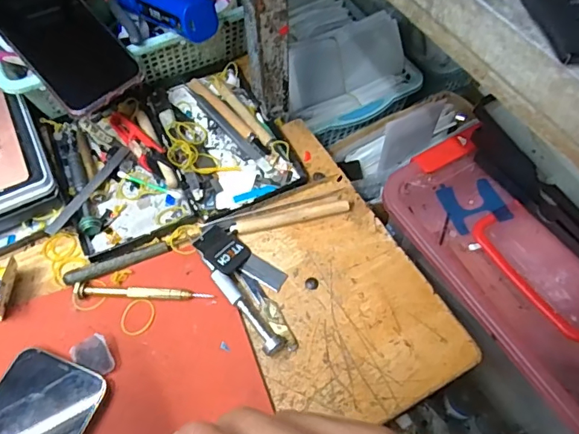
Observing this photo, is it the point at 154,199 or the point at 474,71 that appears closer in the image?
the point at 474,71

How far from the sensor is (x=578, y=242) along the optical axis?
1.373 feet

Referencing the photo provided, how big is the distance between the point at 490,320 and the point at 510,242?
0.08m

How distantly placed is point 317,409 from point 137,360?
0.458 feet

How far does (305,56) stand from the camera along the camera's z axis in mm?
604

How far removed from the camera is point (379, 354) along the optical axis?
0.37 meters

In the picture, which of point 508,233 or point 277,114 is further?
point 277,114

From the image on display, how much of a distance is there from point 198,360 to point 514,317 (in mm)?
272

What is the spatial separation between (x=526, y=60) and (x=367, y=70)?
440mm

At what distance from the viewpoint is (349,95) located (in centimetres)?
64.2

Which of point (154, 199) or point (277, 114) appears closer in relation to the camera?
point (154, 199)

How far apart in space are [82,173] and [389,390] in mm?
328

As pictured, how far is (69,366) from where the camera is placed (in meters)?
0.35

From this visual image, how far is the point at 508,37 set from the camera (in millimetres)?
219

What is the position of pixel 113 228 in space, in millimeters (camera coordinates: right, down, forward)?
(-156, 10, 425)

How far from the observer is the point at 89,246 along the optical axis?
0.42m

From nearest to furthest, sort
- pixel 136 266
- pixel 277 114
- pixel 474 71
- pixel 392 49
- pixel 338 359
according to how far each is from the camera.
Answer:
pixel 474 71, pixel 338 359, pixel 136 266, pixel 277 114, pixel 392 49

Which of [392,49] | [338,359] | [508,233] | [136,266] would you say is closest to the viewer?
[338,359]

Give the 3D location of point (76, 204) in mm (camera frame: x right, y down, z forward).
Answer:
(-188, -11, 424)

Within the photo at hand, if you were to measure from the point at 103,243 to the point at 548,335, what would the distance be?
1.281 ft

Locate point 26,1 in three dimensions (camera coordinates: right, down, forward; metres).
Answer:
(-0.290, -0.238, 0.530)

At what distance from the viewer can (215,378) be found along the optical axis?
0.36m

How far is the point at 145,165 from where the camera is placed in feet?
1.49
